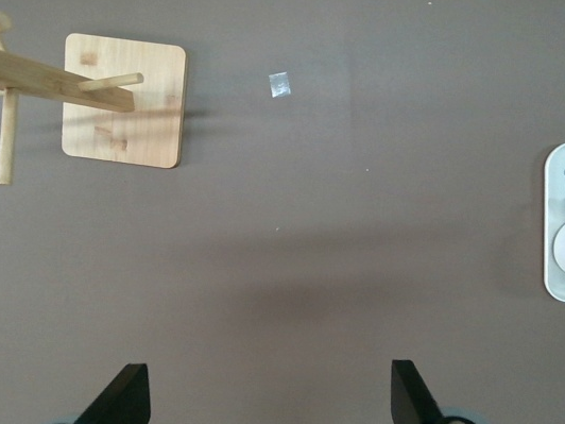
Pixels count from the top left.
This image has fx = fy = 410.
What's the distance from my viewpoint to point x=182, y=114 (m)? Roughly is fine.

0.56

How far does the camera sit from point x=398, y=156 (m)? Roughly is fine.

0.54

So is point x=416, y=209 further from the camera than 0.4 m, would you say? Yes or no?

yes

